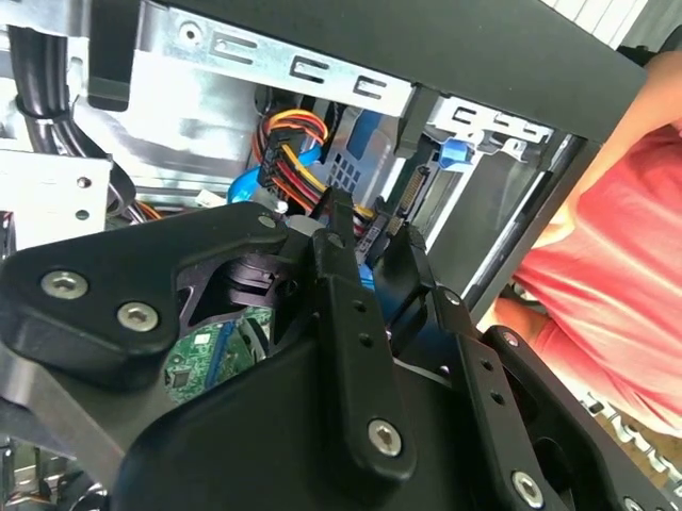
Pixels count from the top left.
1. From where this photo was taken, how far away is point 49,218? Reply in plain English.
Its depth is about 0.112 m.
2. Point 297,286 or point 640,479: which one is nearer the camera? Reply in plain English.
Point 640,479, I think.
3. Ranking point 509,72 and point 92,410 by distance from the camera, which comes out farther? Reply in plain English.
That's point 509,72.
